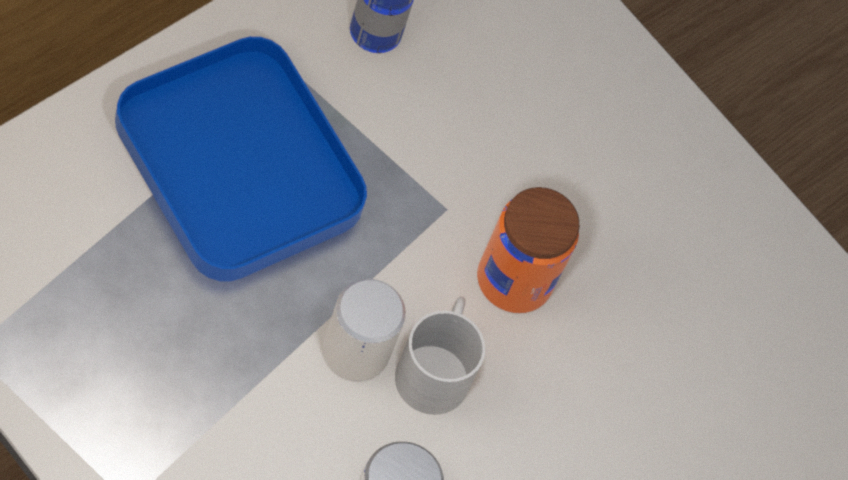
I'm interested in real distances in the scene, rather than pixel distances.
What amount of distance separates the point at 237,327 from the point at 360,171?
0.796ft

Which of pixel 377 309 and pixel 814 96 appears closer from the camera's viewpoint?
pixel 377 309

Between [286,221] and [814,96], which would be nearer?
[286,221]

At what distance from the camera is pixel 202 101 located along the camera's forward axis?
284.3cm

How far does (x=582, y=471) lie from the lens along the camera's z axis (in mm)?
2726

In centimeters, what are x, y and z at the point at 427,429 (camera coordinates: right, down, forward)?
(0.4, 20.4, 271.6)

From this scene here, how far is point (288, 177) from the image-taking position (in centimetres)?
281.9

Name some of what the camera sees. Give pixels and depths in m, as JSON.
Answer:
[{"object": "jar", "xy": [528, 250], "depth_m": 2.666}, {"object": "tray", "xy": [240, 158], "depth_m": 2.819}]

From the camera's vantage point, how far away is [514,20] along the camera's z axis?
2.967 meters

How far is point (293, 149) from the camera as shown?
9.303 feet

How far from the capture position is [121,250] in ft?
9.012

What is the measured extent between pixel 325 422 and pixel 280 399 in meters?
0.054

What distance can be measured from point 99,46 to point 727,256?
1.056 metres

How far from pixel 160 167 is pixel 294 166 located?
150 mm

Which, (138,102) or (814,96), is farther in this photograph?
(814,96)

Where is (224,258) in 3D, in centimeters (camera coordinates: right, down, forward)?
(-21.8, 2.0, 276.1)

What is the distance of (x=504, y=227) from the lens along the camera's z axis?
105.72 inches

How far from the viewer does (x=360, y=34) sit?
2887mm
